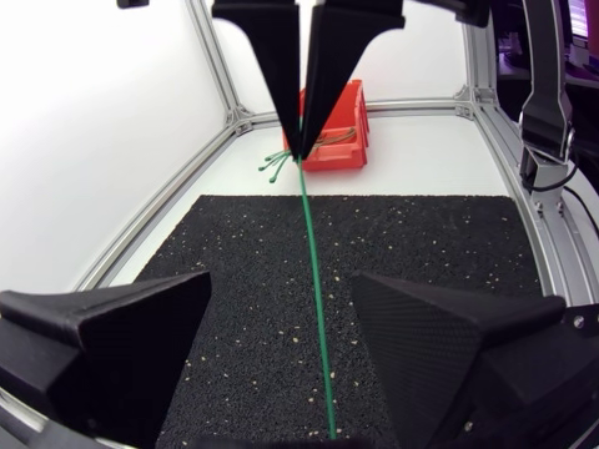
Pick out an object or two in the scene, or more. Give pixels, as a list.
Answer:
- tie (318, 307)

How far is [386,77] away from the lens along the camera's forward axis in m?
0.646

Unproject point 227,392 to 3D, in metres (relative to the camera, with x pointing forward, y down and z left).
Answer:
(0.255, 0.179, 0.072)

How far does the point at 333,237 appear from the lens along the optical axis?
1.295 feet

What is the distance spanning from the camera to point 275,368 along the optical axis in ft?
0.879

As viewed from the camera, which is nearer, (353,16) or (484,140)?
(353,16)

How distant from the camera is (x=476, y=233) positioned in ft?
1.077

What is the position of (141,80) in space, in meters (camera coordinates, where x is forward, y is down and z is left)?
(0.524, -0.334, 0.367)

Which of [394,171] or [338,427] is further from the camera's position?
[394,171]

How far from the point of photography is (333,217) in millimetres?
425

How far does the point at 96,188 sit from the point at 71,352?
563mm

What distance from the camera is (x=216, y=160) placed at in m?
0.735

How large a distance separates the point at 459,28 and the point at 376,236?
0.577 meters

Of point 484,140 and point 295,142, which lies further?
point 484,140

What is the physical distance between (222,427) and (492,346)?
28.0cm

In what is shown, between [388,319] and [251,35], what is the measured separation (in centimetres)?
10.1

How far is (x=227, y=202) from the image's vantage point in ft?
1.735

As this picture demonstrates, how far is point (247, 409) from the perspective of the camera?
23.7cm
